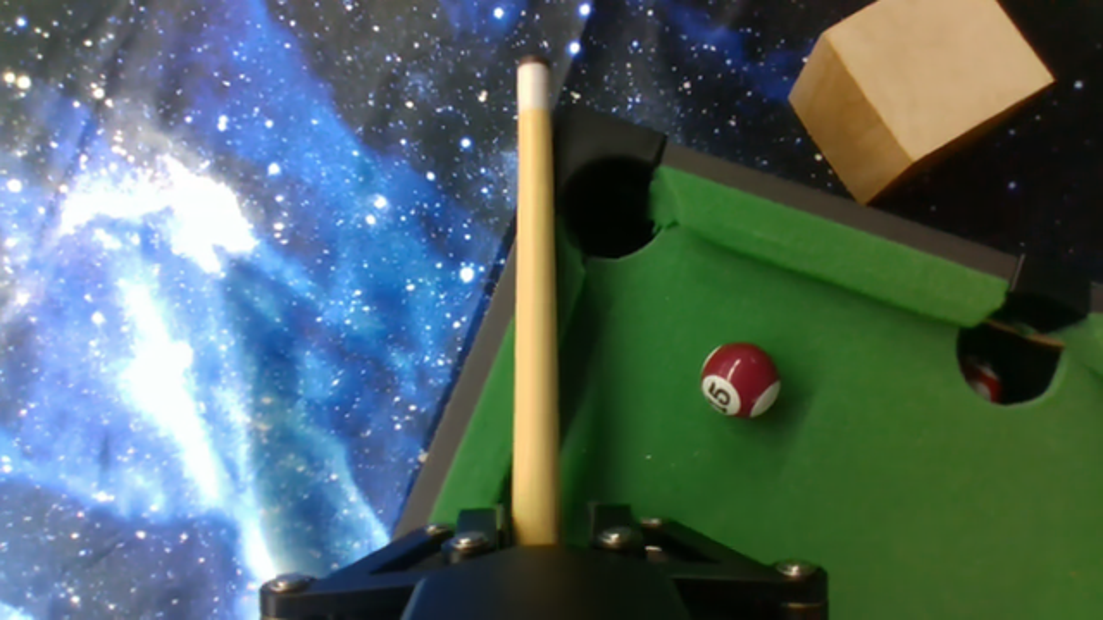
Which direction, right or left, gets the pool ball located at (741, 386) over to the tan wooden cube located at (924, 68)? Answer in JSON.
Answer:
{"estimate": "right"}
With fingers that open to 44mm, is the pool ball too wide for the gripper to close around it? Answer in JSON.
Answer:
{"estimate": false}
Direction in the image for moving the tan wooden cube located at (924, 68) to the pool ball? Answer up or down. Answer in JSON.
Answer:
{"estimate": "down"}
